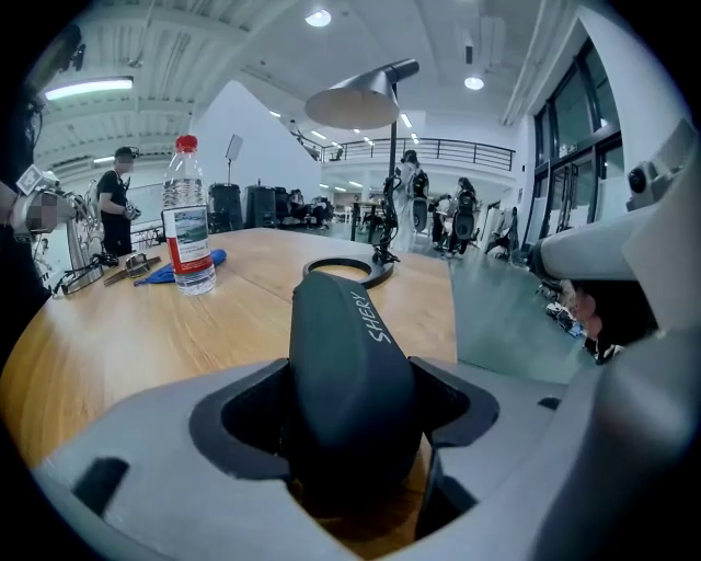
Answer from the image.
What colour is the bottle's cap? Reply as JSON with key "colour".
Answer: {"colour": "red"}
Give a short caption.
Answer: Gripper at a wooden table indoors
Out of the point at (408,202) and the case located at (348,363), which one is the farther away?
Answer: the point at (408,202)
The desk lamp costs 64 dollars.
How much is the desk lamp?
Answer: 64 dollars
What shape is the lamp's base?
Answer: A round ring
